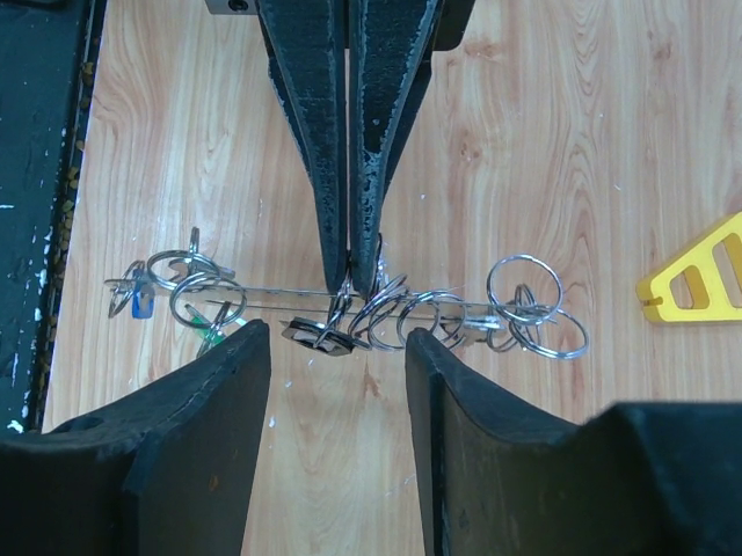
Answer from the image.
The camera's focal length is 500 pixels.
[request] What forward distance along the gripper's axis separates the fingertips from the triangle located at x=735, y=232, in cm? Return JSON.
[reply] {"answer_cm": 21.6}
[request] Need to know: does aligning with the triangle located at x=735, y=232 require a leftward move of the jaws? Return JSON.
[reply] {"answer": false}
